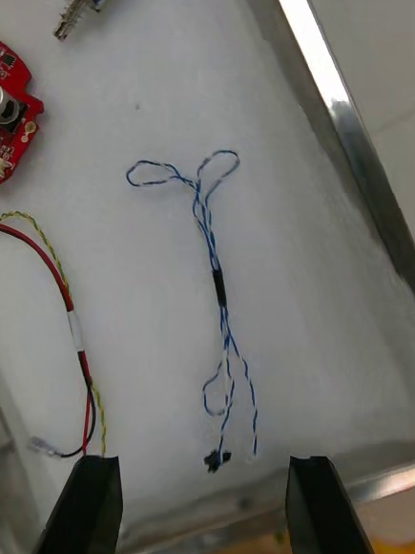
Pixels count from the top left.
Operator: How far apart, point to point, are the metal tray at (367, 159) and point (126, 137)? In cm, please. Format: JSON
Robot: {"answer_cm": 12.2}
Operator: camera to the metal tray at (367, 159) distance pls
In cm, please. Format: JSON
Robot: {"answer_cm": 17.9}
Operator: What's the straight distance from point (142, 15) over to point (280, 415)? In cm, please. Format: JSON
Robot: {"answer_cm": 22.2}
